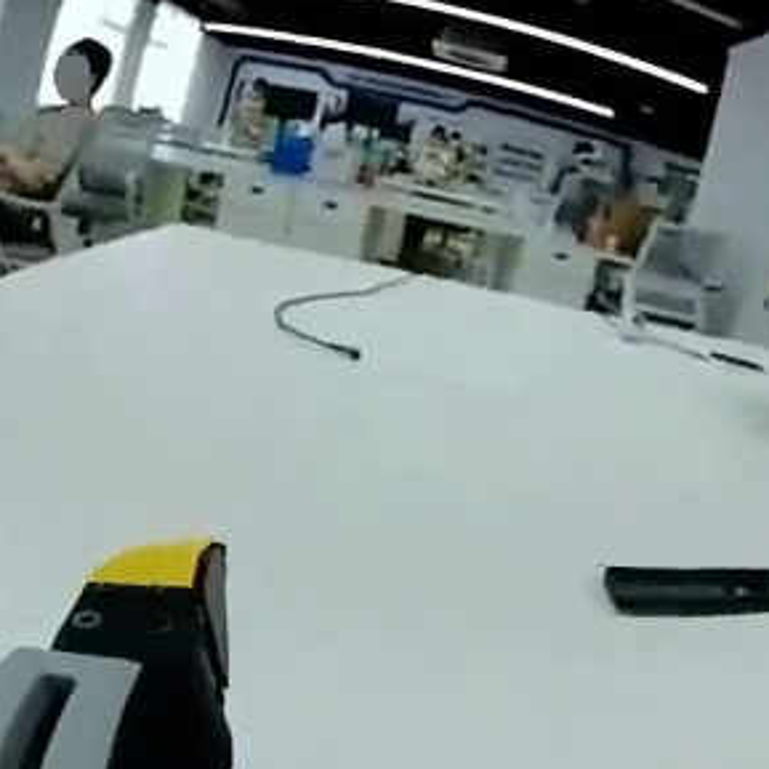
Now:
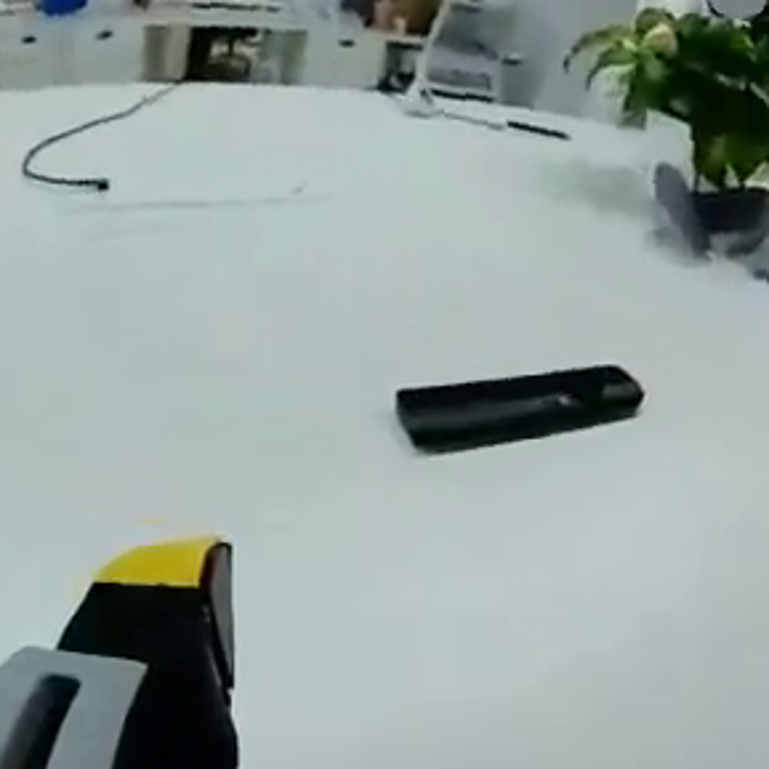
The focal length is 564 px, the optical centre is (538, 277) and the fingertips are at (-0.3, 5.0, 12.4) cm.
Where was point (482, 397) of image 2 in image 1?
[674, 580]
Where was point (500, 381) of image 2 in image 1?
[689, 570]
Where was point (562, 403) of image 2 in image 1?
[738, 593]
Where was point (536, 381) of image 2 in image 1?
[718, 574]
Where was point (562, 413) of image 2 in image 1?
[737, 602]
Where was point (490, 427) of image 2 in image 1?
[679, 605]
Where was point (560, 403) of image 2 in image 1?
[736, 593]
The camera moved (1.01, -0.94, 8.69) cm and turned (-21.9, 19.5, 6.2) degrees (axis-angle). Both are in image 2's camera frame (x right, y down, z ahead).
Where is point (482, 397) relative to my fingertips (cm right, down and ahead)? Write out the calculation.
Match in image 1: (674, 580)
Lens distortion: too large to triangulate
Estimated depth ≈ 30.2 cm
Right of the camera ≈ -3.0 cm
Down from the camera ≈ 6.6 cm
Offset = (right, down, depth) − fingertips = (-3.0, 6.6, 30.2) − (-0.3, 5.0, 12.4) = (-2.7, 1.6, 17.8) cm
Between the fingers? no
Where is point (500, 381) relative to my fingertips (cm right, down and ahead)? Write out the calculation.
Match in image 1: (689, 570)
Lens distortion: too large to triangulate
Estimated depth ≈ 32.2 cm
Right of the camera = (x − centre x) × depth / focal length = (500 − 538) × 32.2 / 564 = -2.2 cm
Down from the camera = (y − centre y) × depth / focal length = (381 − 277) × 32.2 / 564 = 5.9 cm
Offset = (right, down, depth) − fingertips = (-2.2, 5.9, 32.2) − (-0.3, 5.0, 12.4) = (-1.9, 0.9, 19.8) cm
Between the fingers? no
